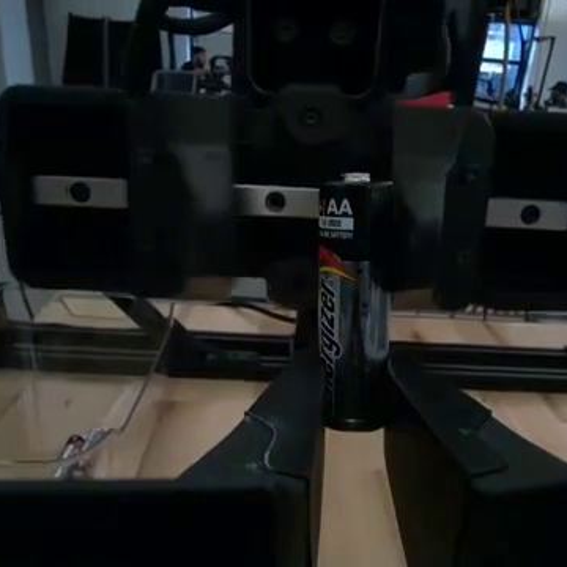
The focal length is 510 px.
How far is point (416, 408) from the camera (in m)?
0.077
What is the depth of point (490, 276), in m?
0.153
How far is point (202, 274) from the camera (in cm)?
15.1
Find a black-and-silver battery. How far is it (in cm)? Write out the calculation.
Pixel: (355, 300)
Edge pixels: (352, 429), (355, 174)
Size in the image = √((355 − 352)² + (429 − 174)²) = 255 px
Real size ≈ 5.0 cm
Depth = focal length × real size / size in the image = 510 × 5.0 / 255 = 10.0 cm
